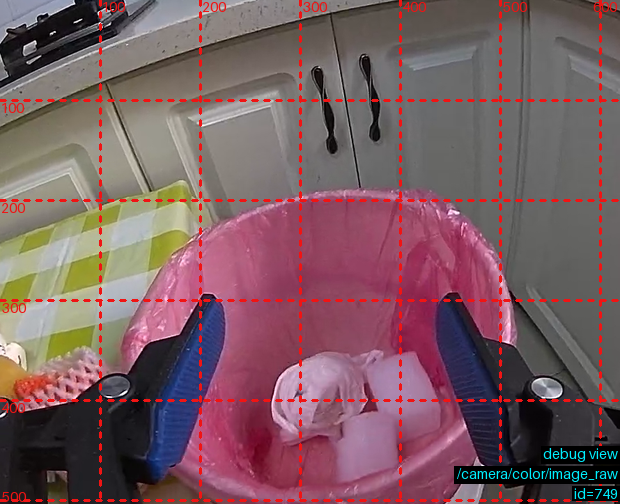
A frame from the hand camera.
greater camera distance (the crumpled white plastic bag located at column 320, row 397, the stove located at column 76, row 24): the stove
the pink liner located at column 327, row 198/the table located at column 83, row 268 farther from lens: the table
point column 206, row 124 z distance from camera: 53 cm
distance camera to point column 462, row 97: 59 cm
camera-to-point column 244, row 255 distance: 35 cm
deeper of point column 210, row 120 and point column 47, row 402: point column 210, row 120
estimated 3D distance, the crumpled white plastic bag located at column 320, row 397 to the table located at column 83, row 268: 30 cm
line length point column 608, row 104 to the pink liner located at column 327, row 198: 40 cm
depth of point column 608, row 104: 42 cm
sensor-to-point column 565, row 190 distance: 59 cm
